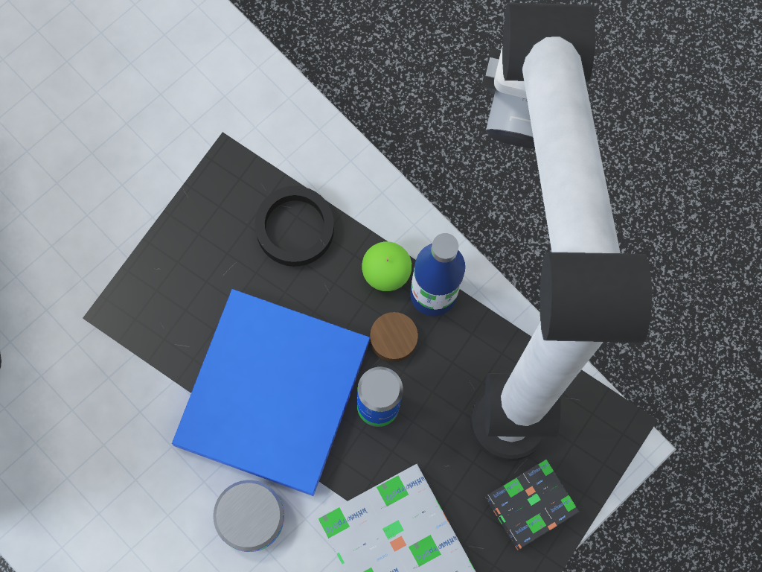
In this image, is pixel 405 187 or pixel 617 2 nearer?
pixel 405 187

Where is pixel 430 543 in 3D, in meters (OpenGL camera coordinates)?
(0.060, -0.312, -1.721)

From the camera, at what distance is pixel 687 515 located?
8.455 ft

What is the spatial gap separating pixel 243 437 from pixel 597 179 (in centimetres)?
69.7

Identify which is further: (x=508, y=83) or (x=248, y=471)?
(x=248, y=471)

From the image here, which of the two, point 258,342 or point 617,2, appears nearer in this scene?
point 258,342

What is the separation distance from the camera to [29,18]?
189.5 centimetres

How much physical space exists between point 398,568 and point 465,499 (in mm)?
122

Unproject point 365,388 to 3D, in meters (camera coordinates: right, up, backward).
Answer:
(-0.019, -0.119, -1.650)

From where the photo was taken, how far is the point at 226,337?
5.806 ft

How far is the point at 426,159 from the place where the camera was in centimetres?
272.8

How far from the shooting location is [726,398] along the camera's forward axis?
8.627 feet

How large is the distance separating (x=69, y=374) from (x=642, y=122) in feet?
4.570

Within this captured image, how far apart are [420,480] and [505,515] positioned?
112mm

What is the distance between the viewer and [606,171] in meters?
2.730

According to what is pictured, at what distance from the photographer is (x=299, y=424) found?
174.6 centimetres

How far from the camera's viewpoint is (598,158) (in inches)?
48.54

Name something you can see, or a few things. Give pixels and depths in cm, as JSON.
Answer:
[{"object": "cylinder", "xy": [394, 337], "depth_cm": 178.0}]
